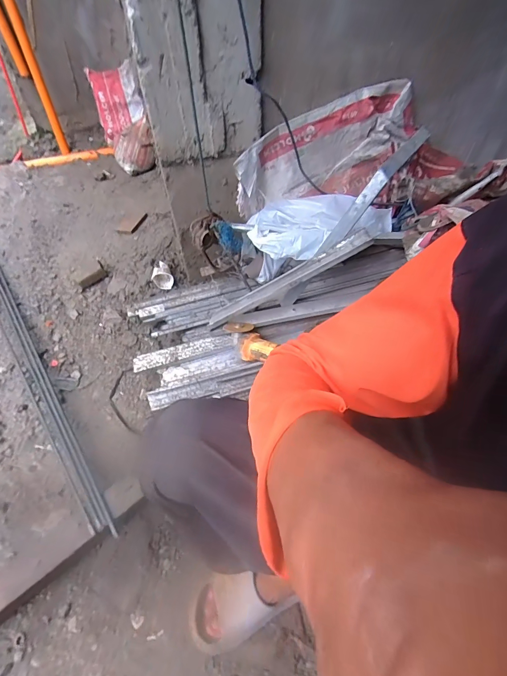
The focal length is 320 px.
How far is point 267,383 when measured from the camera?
0.850 ft

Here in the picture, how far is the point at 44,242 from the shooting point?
1437 mm

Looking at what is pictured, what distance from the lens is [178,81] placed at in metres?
0.760

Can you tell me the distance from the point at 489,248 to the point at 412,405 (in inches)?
4.47

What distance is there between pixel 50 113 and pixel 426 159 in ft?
6.730

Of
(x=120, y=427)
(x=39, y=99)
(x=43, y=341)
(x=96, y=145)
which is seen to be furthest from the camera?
(x=96, y=145)

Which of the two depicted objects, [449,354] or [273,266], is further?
[273,266]

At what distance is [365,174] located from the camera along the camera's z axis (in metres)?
1.049

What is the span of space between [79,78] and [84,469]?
235.5 centimetres

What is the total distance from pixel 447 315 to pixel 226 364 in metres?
0.769

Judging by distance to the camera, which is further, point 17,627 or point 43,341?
point 43,341

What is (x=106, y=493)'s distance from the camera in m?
0.733

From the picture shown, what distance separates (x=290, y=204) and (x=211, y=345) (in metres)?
0.485

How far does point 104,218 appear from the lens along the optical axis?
5.068ft

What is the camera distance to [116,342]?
1079 mm

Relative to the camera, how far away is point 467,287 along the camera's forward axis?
0.188 metres

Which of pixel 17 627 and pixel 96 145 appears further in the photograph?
pixel 96 145

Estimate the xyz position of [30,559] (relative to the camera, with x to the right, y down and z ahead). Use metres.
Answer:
(-0.456, 0.453, 0.663)

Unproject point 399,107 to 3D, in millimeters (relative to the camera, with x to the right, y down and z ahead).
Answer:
(429, -676, 949)

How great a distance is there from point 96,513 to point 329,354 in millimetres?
691

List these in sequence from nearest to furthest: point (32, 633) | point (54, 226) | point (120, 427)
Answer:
1. point (32, 633)
2. point (120, 427)
3. point (54, 226)

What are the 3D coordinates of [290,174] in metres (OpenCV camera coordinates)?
(0.116, -0.513, 1.018)

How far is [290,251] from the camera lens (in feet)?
2.985
